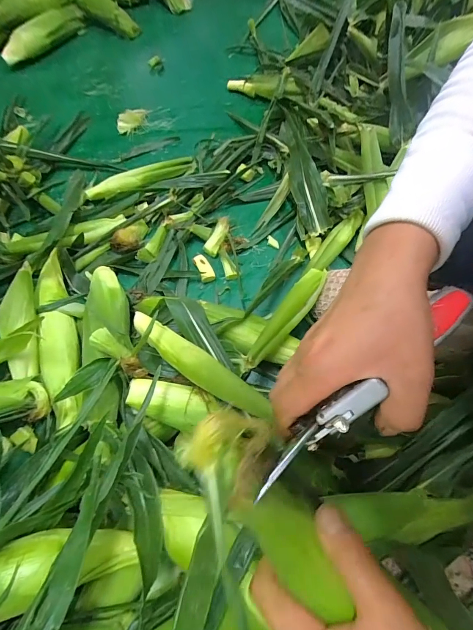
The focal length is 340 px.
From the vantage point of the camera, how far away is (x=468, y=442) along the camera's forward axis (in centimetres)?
35.8

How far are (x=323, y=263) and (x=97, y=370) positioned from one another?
0.34m

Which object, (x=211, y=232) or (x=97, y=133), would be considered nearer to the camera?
(x=211, y=232)

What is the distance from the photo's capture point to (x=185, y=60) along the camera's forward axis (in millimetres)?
890

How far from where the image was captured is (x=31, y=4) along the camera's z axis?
36.35 inches

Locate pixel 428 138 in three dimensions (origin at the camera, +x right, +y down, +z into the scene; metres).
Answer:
(0.132, -0.121, 0.231)

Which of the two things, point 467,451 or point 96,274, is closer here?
point 467,451

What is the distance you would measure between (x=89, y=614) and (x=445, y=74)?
2.755 ft

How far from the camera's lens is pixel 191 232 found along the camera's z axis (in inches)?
22.24

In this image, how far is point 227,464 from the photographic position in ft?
0.64

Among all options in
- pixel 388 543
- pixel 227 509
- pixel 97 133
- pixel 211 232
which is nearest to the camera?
pixel 227 509

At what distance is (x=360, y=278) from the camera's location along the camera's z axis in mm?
206

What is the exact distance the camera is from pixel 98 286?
1.518 ft

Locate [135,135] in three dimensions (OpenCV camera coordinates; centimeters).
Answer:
(-21.4, -38.1, 71.4)

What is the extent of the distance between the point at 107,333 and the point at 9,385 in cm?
17.1

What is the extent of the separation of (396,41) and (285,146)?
0.22m

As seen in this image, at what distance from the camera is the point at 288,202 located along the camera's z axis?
1.942 feet

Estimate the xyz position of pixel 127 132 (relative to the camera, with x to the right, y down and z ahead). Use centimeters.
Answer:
(-23.1, -38.9, 71.8)

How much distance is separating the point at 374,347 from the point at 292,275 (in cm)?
35.3

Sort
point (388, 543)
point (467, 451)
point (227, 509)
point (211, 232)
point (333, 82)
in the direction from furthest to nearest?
point (333, 82)
point (211, 232)
point (467, 451)
point (388, 543)
point (227, 509)

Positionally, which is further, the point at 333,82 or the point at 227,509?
the point at 333,82

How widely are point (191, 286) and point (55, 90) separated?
76.1 cm

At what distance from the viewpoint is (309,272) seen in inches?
18.89
